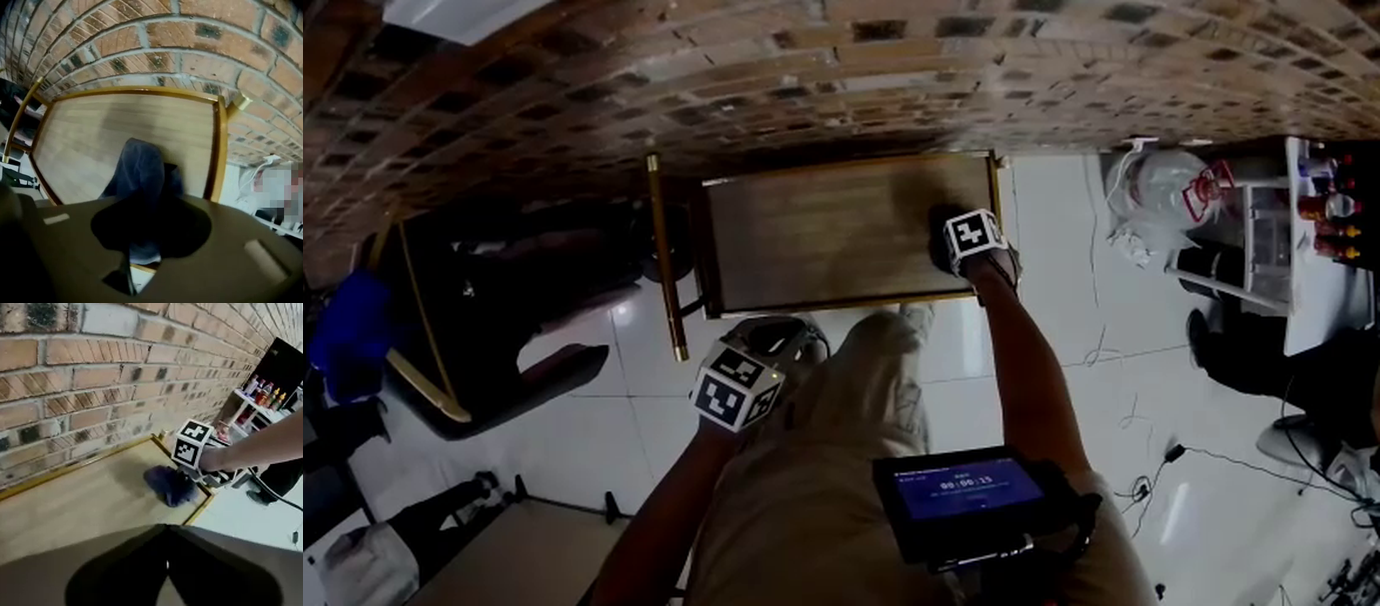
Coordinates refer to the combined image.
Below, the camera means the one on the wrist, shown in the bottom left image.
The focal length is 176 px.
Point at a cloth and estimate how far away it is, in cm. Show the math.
Pixel: (167, 486)
Opposite edges: (153, 466), (188, 501)
Size in pixels = √((188 − 153)² + (501 − 466)²) = 49 px
Real size ≈ 13.5 cm
Distance from the camera = focal length × real size / size in pixels = 176 × 13.5 / 49 = 48.5 cm
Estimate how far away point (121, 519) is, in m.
0.374
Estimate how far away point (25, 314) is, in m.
0.177
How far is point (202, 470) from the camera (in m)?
0.386
